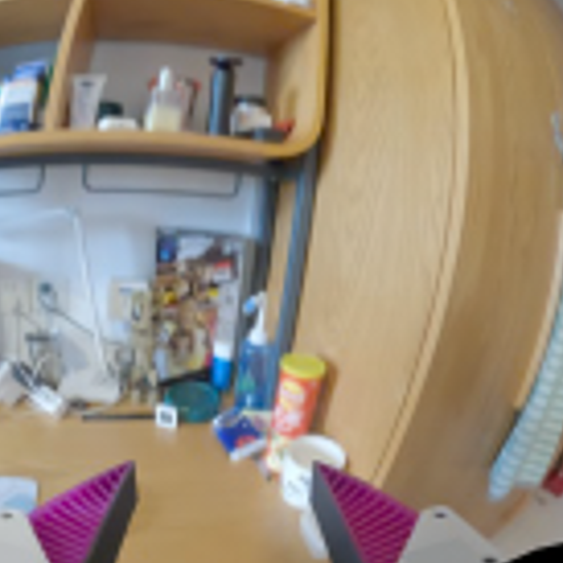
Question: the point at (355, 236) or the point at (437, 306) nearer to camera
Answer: the point at (437, 306)

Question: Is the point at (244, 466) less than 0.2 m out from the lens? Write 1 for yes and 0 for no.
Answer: 0

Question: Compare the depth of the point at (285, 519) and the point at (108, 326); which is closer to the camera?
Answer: the point at (285, 519)

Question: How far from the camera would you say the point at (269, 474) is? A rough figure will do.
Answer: ~0.57 m

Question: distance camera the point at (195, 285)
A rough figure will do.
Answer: ~0.78 m

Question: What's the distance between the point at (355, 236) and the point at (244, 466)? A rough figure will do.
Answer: ~0.44 m

